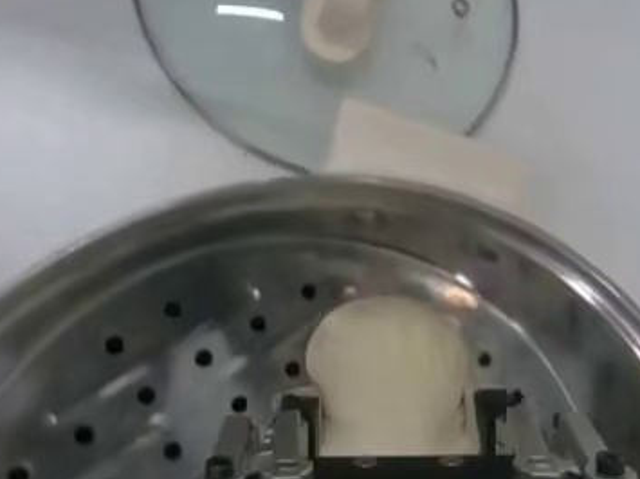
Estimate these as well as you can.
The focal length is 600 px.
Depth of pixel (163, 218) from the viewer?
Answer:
Depth: 212mm.
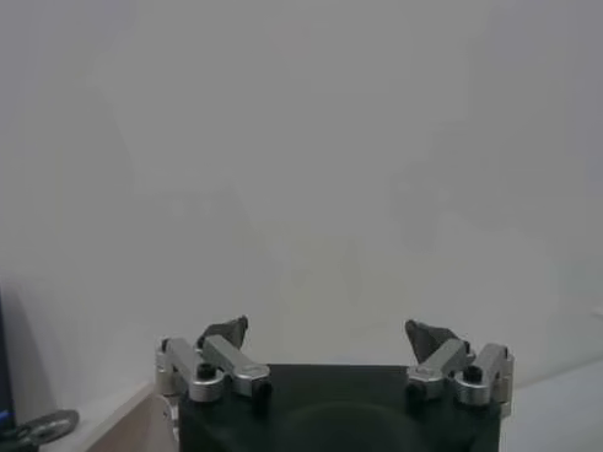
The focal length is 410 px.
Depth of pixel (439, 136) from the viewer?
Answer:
Depth: 629mm.
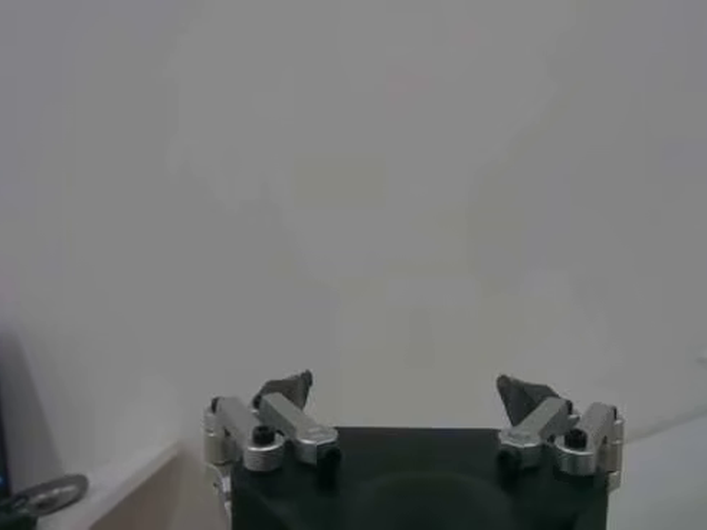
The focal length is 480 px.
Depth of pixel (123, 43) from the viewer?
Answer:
Depth: 670mm.
